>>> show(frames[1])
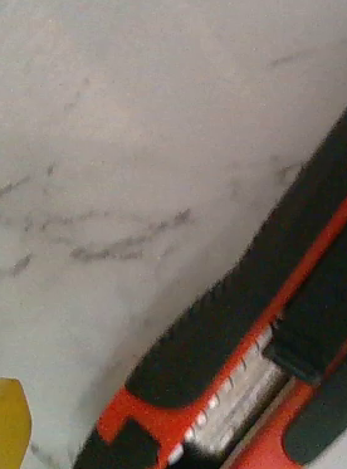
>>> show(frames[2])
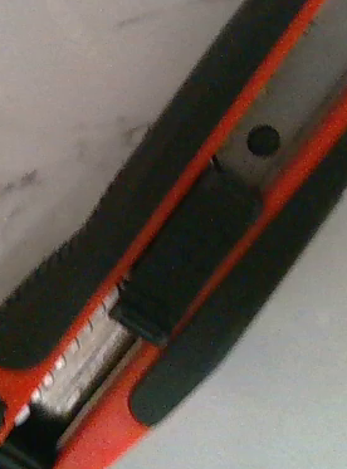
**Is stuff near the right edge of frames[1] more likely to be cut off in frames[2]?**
no

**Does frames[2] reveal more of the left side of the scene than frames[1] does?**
no

